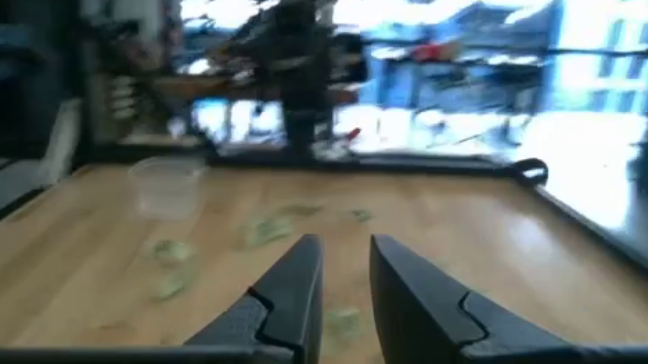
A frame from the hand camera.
**Which sits in front relative to the camera, the spot at pixel x=357, y=269 or the spot at pixel x=409, y=44?**
The spot at pixel x=357, y=269.

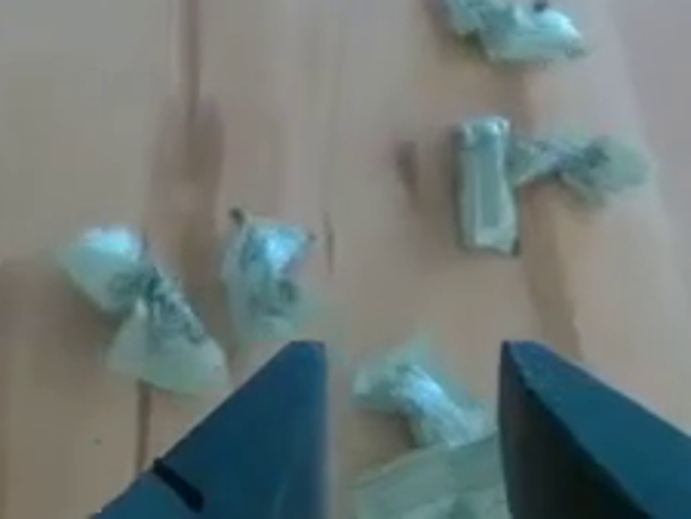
**Which sits in front relative to the camera, the spot at pixel x=631, y=406 or the spot at pixel x=677, y=348?**
The spot at pixel x=631, y=406.

